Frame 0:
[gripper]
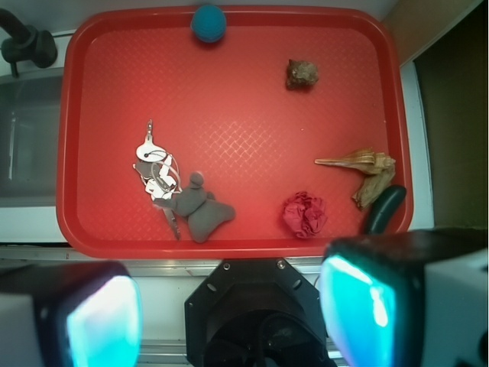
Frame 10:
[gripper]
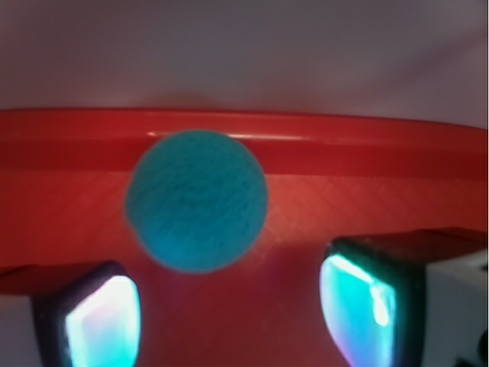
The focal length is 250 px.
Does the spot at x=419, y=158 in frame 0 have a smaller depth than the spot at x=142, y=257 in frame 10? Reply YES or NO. NO
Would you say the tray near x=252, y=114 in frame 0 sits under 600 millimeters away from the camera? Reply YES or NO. YES
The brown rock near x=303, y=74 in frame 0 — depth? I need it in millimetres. about 300 millimeters
